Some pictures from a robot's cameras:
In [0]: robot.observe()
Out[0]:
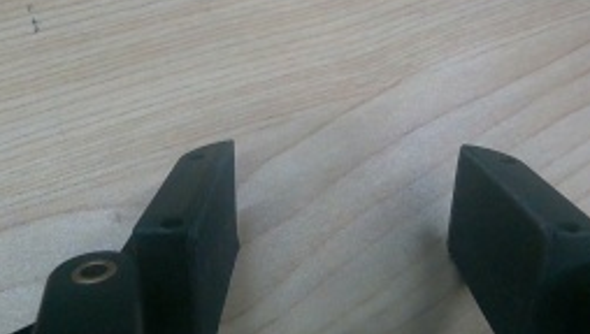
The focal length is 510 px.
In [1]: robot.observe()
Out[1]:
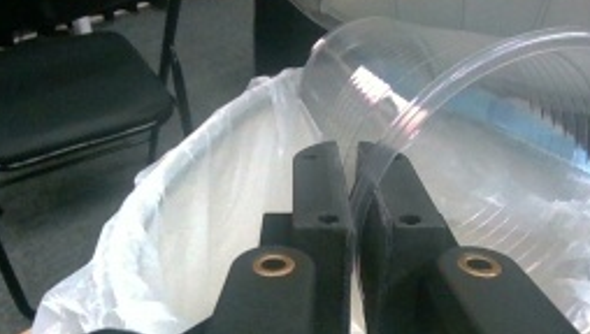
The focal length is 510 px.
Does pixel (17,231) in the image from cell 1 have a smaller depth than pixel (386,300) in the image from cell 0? nope
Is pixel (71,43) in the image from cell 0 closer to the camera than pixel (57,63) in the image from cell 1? yep
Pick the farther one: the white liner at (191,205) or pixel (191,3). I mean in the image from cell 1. pixel (191,3)
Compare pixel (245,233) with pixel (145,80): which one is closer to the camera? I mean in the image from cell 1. pixel (245,233)
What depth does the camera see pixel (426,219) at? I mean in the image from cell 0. 4.4 in
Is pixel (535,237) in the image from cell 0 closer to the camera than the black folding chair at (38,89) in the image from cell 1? yep
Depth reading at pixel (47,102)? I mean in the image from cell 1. 37.5 in
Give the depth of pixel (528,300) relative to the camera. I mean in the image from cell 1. 2.5 in
